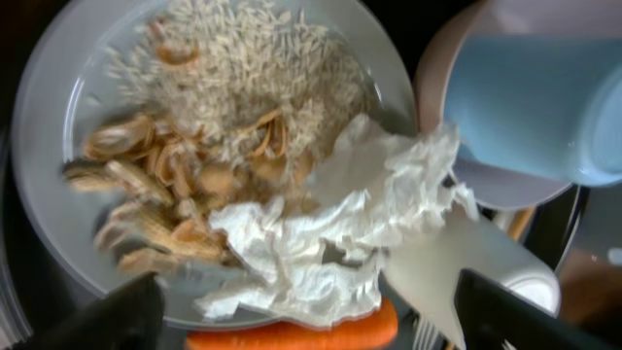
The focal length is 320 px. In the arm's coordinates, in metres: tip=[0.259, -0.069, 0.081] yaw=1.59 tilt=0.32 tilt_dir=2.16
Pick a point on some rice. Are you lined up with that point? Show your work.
Rice: pixel (244, 88)
Spot straight below the gripper: (277, 212)
Gap right in the picture ≈ -0.011 m
Gap up in the picture ≈ 0.055 m
Picture right, in the arm's axes = (cos(yaw), sin(yaw)) = (cos(1.59), sin(1.59)) = (-0.019, 1.000)
Picture up, in the arm's axes = (-sin(yaw), cos(yaw)) = (-1.000, -0.019)
Move = gap right × picture right + gap up × picture up = -0.011 × (-0.019, 1.000) + 0.055 × (-1.000, -0.019) = (-0.055, -0.012) m
Goal = tip + move = (0.259, -0.069) + (-0.055, -0.012) = (0.204, -0.081) m
Length of the move = √((-0.055)² + (-0.012)²) = 0.056 m
Lined up (within 0.02 m)? 0.056 ≥ 0.02, so no
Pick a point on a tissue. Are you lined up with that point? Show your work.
Tissue: pixel (330, 233)
Spot straight below the gripper: (277, 212)
Gap right in the picture ≈ 0.023 m
Gap up in the picture ≈ -0.009 m
Picture right, in the arm's axes = (cos(yaw), sin(yaw)) = (cos(1.59), sin(1.59)) = (-0.019, 1.000)
Picture up, in the arm's axes = (-sin(yaw), cos(yaw)) = (-1.000, -0.019)
Move = gap right × picture right + gap up × picture up = 0.023 × (-0.019, 1.000) + (-0.009) × (-1.000, -0.019) = (0.009, 0.023) m
Goal = tip + move = (0.259, -0.069) + (0.009, 0.023) = (0.268, -0.046) m
Length of the move = √(0.009² + 0.023²) = 0.025 m
Lined up (within 0.02 m)? 0.025 ≥ 0.02, so no
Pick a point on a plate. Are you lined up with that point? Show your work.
Plate: pixel (58, 146)
Spot straight below the gripper: (277, 212)
Gap right in the picture ≈ -0.094 m
Gap up in the picture ≈ 0.031 m
Picture right, in the arm's axes = (cos(yaw), sin(yaw)) = (cos(1.59), sin(1.59)) = (-0.019, 1.000)
Picture up, in the arm's axes = (-sin(yaw), cos(yaw)) = (-1.000, -0.019)
Move = gap right × picture right + gap up × picture up = -0.094 × (-0.019, 1.000) + 0.031 × (-1.000, -0.019) = (-0.029, -0.095) m
Goal = tip + move = (0.259, -0.069) + (-0.029, -0.095) = (0.230, -0.164) m
Length of the move = √((-0.029)² + (-0.095)²) = 0.099 m
Lined up (within 0.02 m)? 0.099 ≥ 0.02, so no
